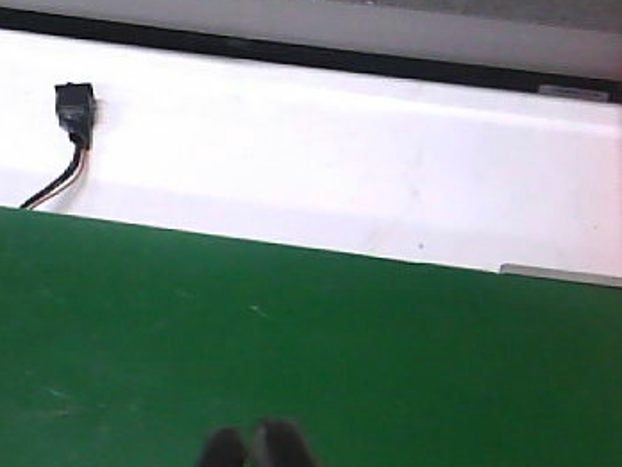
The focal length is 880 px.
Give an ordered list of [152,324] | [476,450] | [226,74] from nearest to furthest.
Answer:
1. [476,450]
2. [152,324]
3. [226,74]

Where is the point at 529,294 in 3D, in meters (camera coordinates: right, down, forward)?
(0.086, 0.024, 0.355)

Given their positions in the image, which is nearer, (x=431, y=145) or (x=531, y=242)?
(x=531, y=242)

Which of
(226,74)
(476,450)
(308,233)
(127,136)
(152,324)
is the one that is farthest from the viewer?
(226,74)

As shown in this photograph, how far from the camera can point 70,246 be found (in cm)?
36.1

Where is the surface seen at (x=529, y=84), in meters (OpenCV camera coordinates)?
(0.126, -0.085, 0.524)

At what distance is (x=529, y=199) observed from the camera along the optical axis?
18.63 inches

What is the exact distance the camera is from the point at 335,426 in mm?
320

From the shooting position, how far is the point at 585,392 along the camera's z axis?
332 mm

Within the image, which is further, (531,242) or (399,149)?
(399,149)

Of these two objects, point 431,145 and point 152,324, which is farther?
point 431,145

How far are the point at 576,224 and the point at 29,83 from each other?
317 mm

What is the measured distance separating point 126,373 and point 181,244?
6.1 centimetres

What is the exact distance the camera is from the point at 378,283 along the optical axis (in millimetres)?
355

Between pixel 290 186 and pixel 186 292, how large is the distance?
0.138 meters

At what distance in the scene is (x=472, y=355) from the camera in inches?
13.34

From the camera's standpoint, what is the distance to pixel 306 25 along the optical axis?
1.677ft

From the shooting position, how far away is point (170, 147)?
487 millimetres

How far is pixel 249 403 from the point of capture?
32.3 centimetres

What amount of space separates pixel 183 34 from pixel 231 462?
1.532 feet

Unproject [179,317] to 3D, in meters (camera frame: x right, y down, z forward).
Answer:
(-0.052, 0.033, 0.343)

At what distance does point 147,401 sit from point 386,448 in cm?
8.9

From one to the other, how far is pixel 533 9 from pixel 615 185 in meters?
0.102
